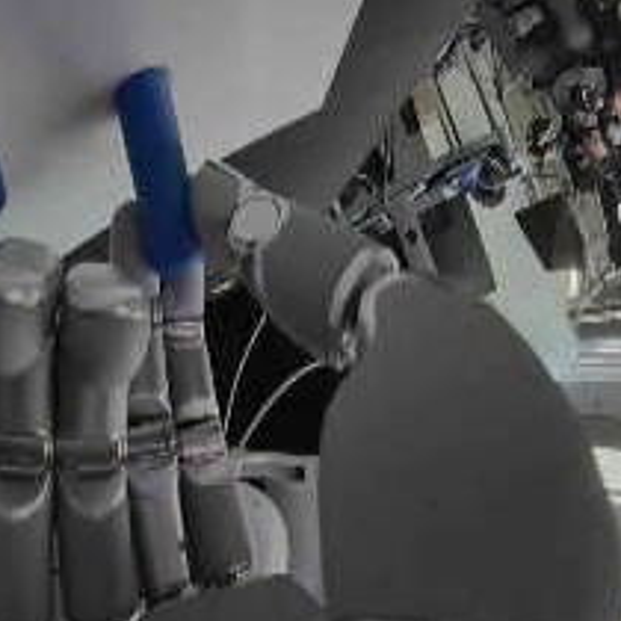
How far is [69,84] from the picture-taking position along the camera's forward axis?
0.087 metres

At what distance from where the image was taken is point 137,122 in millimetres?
101

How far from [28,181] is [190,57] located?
0.209ft

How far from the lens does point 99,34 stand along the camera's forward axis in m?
0.080

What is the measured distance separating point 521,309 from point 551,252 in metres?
0.616

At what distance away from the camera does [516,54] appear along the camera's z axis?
6.652 ft

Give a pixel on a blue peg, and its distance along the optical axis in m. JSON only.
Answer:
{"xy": [155, 167], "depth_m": 0.103}

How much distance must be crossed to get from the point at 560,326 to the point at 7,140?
3770 mm

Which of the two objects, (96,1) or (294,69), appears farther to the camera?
(294,69)

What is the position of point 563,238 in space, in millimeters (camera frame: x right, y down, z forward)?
(1840, -442, 2596)

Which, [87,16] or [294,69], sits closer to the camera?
[87,16]

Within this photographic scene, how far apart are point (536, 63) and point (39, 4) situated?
2.537m

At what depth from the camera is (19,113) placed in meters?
0.082

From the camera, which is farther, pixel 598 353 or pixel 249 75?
pixel 598 353

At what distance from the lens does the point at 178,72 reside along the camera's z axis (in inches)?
4.54

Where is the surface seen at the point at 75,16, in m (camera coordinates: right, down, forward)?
(-0.050, -0.054, 0.070)

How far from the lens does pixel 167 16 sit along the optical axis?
9.0cm

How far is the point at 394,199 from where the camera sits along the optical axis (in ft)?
3.779
